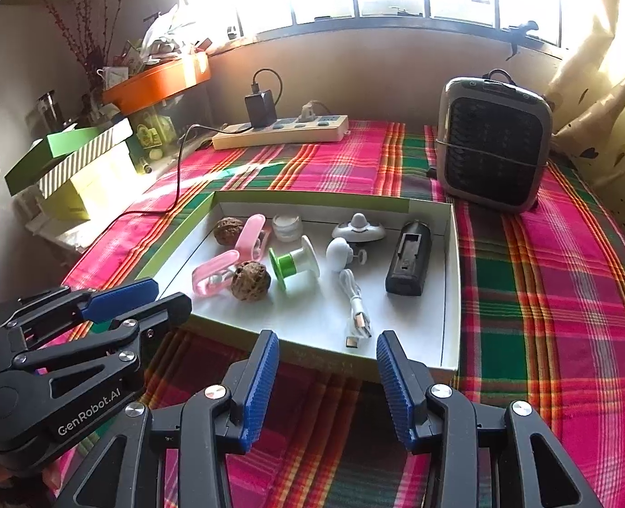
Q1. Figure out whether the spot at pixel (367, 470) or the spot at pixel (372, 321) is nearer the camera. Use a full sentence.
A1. For the spot at pixel (372, 321) versus the spot at pixel (367, 470), closer to the camera is the spot at pixel (367, 470).

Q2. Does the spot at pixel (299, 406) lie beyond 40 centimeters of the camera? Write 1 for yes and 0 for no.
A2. 0

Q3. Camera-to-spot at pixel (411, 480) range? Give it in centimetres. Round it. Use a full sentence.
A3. The camera sees the spot at pixel (411, 480) at a depth of 11 centimeters.

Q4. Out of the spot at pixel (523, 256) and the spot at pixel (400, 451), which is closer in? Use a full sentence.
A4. The nearer to the camera, of the spot at pixel (523, 256) and the spot at pixel (400, 451), is the spot at pixel (400, 451).

